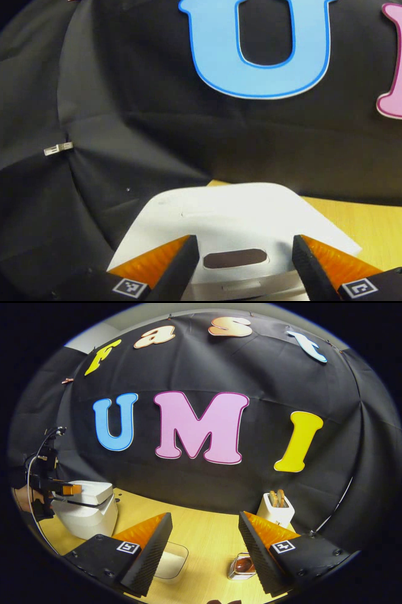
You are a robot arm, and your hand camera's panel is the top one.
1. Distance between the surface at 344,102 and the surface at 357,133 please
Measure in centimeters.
That's roughly 8.8 centimeters.
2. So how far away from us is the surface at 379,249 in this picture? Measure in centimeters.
Estimated at 26.1 centimeters.
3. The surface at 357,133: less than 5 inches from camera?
No.
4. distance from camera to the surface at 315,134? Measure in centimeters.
Looks like 36.8 centimeters.
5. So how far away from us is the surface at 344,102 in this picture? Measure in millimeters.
Somewhere near 295 millimeters.
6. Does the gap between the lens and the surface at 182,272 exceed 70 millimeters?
Yes.
